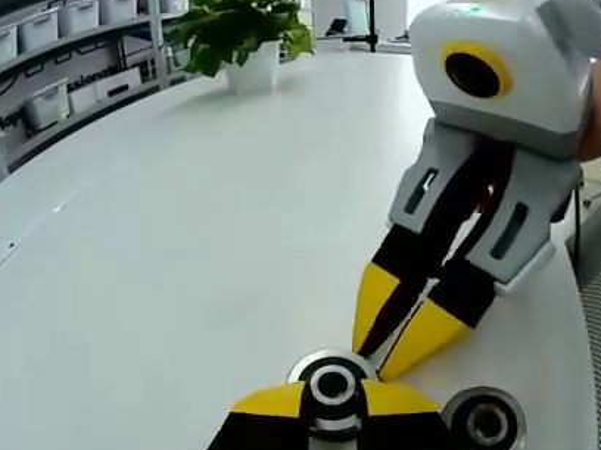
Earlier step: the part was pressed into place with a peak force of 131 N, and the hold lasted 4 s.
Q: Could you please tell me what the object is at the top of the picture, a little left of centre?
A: It is a leafy green plant in a white pot.
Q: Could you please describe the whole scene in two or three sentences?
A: Two grippers with yellow and black fingertips meet over a large white table, near some round metal and black parts. A leafy green plant in a white pot stands at the far side of the table. Shelves holding pale storage bins can be seen in the background on the left.
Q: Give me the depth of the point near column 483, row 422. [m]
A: 0.094
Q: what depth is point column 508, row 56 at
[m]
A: 0.075
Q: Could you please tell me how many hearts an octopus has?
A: An octopus has three hearts.
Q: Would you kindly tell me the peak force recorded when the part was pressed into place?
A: It was 131 N.
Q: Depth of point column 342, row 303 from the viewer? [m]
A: 0.183
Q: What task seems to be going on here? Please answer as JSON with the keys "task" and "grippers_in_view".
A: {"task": "handling or assembling small round parts on a table", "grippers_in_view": 2}
